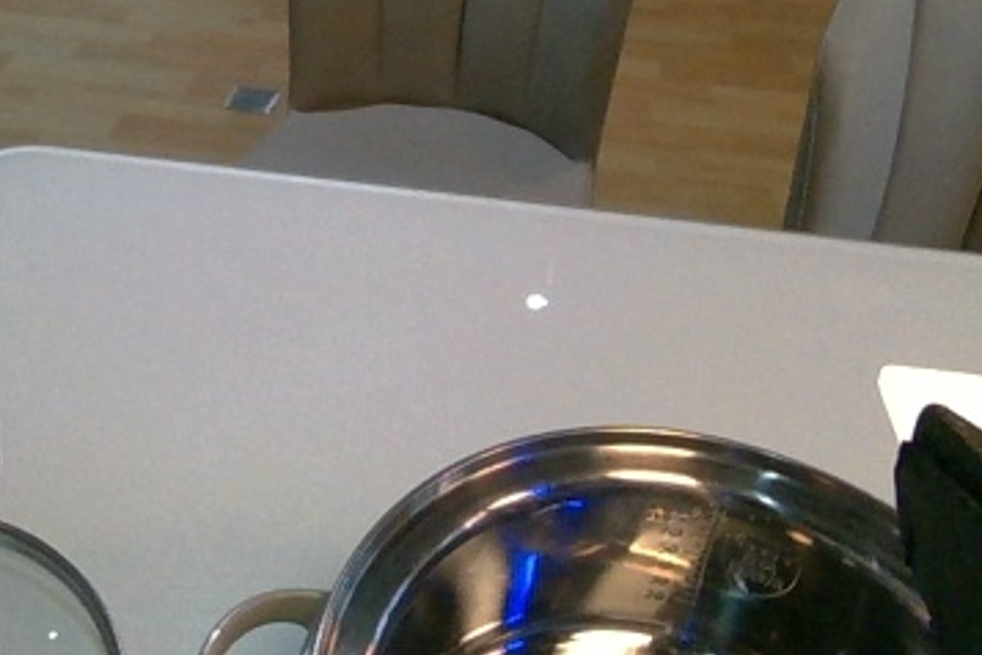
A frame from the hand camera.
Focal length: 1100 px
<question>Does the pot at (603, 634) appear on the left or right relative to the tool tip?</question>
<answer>right</answer>
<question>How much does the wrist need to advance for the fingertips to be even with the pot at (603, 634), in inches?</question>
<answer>7.5 inches</answer>
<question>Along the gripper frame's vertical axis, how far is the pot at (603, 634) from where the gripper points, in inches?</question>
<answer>10.7 inches down</answer>
